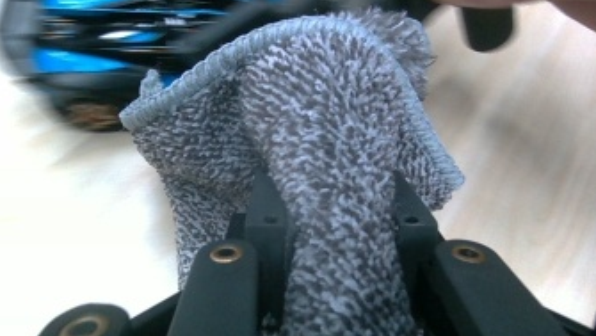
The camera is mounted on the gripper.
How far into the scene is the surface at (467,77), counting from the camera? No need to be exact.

Close to 0.22 m.

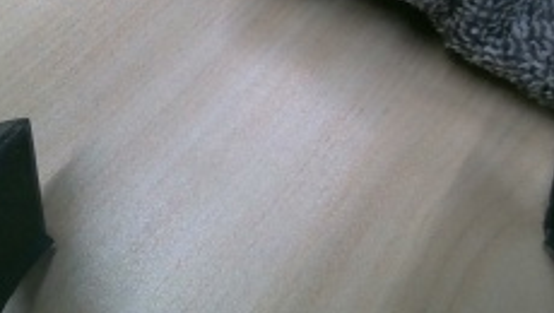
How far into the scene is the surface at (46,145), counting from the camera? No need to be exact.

Close to 0.10 m.

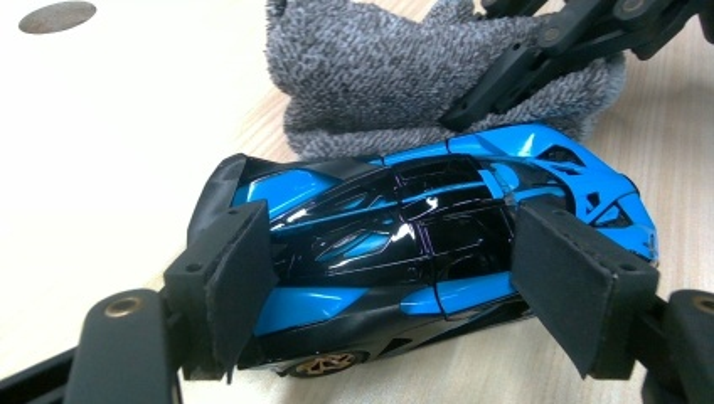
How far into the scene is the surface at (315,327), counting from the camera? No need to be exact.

Close to 0.08 m.

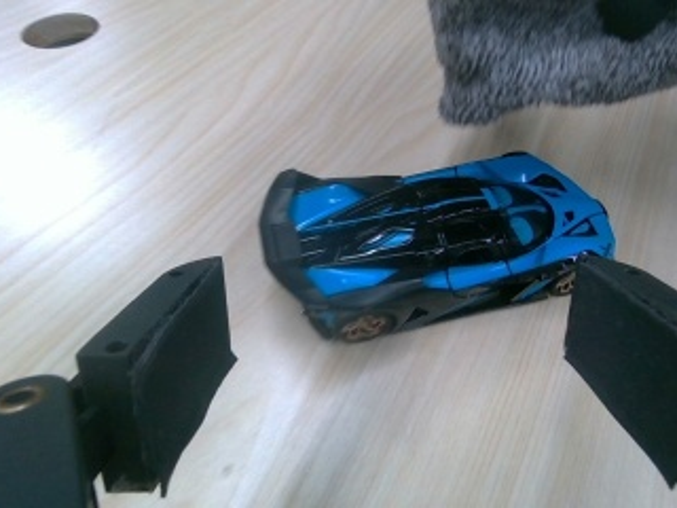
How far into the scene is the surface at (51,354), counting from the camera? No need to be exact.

Close to 0.18 m.

